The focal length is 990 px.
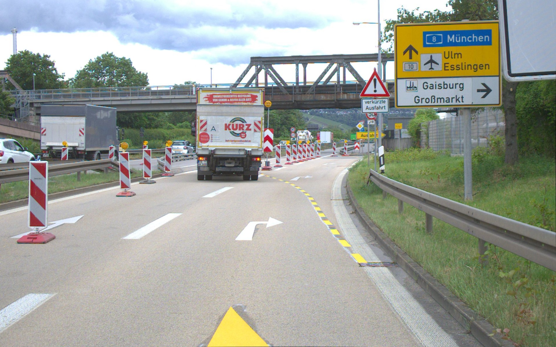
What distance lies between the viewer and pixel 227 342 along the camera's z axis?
8193 millimetres

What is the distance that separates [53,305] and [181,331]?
6.25ft

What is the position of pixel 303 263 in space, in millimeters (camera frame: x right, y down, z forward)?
(367, 1235, 13176)

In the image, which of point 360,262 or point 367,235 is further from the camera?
point 367,235

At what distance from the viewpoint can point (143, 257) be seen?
44.7 ft

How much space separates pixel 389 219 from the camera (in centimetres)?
1755

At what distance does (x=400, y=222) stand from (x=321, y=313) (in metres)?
7.49

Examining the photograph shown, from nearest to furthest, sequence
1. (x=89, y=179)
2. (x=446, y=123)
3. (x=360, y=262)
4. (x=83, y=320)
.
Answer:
(x=83, y=320)
(x=360, y=262)
(x=89, y=179)
(x=446, y=123)

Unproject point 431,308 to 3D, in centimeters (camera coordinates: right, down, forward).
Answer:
(151, 134, 962)

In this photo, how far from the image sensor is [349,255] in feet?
46.1

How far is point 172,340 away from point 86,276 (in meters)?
3.89

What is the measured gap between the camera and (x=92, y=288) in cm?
1082

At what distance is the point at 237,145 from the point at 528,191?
1622 cm

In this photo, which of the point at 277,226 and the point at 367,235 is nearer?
the point at 367,235

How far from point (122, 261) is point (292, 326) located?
16.4 ft

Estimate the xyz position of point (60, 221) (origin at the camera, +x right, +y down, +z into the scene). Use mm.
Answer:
(-4208, 1010, 19376)

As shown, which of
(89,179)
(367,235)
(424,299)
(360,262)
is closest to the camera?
(424,299)

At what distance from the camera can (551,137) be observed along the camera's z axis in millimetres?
39718

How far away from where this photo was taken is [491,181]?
83.6ft

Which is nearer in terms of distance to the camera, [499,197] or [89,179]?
[499,197]

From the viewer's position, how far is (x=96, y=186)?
30843 mm

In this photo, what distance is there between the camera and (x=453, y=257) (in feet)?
38.9

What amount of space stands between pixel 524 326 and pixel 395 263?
5.84 m
